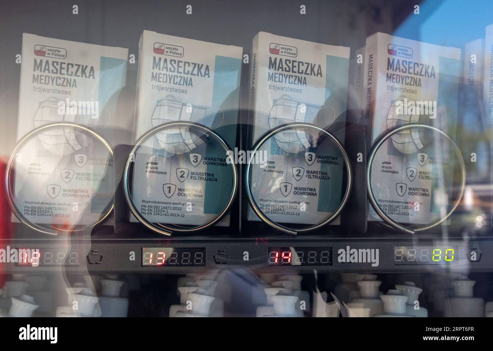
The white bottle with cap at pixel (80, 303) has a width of 3.5 centimeters.
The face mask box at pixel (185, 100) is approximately 8.2 centimeters in width.
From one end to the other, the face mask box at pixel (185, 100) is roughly 15.1 centimeters.
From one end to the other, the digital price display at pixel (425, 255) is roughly 5.1 centimeters.
